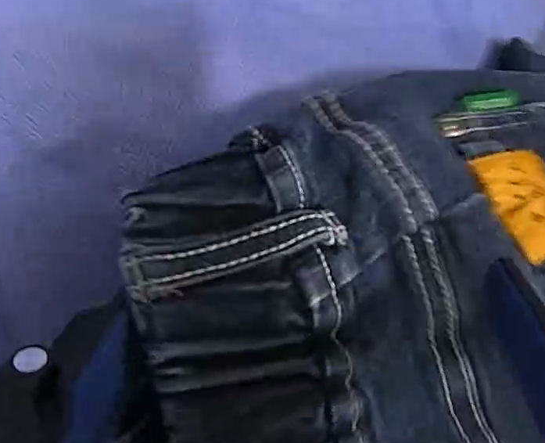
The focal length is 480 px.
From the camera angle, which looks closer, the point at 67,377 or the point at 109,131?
the point at 67,377

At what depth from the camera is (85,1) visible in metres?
0.168

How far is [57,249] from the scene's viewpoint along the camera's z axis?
15.6 cm

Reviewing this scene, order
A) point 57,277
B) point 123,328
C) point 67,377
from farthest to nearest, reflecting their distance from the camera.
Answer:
point 57,277, point 123,328, point 67,377

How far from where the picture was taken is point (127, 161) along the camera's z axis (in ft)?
0.558

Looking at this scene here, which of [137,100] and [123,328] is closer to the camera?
[123,328]

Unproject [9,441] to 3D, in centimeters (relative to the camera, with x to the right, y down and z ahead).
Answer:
(-4.1, 3.6, 6.2)

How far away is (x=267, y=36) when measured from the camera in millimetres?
200

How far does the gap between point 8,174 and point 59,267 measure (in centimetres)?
3.7

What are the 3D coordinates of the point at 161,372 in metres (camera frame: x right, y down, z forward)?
(-0.024, 0.034, 0.100)

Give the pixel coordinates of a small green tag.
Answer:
(491,100)

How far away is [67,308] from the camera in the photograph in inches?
6.09

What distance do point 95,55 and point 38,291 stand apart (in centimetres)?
9.0

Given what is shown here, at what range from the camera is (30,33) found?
157mm

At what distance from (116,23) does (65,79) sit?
3.2cm

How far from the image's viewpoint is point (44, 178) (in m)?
0.156

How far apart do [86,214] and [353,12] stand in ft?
0.527

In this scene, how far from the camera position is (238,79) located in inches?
7.56
